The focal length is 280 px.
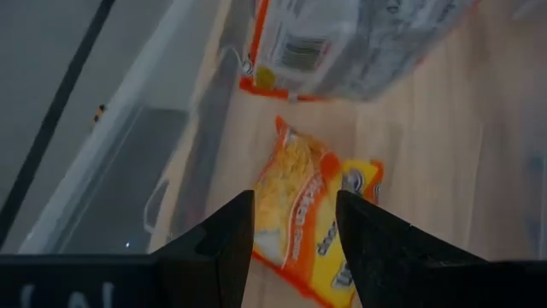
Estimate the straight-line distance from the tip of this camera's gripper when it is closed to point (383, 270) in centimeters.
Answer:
4.4

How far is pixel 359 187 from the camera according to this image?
0.651 feet

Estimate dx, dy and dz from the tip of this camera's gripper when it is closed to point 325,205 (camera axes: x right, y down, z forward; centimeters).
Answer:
(2.2, 1.3, 7.2)

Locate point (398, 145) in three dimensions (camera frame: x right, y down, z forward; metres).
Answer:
(0.113, -0.011, 0.252)

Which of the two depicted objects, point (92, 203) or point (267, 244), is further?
point (92, 203)

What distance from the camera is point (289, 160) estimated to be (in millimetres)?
201

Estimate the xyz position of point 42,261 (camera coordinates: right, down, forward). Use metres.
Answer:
(-0.029, 0.013, 0.035)

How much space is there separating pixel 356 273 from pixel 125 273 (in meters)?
0.073

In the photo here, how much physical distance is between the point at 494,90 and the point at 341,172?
7.80 inches

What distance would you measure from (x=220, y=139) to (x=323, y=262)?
14.1cm

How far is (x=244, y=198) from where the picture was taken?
95 mm

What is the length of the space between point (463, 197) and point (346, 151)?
4.20 inches

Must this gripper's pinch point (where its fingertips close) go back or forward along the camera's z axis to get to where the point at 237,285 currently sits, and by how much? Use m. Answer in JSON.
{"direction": "back", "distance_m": 0.034}

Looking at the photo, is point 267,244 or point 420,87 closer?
point 267,244

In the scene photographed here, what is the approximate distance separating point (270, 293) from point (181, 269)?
194 millimetres

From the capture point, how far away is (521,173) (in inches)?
9.55

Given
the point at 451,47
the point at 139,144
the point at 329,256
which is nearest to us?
the point at 329,256

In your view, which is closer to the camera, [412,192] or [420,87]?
[412,192]

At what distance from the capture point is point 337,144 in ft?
0.828

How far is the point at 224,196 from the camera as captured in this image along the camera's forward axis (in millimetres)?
237

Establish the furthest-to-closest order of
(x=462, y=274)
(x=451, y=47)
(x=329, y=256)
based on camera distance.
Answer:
(x=451, y=47), (x=329, y=256), (x=462, y=274)

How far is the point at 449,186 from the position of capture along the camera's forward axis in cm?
23.9

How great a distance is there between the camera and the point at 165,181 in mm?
240

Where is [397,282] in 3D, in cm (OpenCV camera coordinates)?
(2.9, 2.9, 6.4)

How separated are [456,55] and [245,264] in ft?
1.025

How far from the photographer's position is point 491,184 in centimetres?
24.0

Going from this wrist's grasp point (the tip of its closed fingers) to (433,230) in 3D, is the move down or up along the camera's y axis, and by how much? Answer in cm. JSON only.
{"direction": "down", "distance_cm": 4.2}
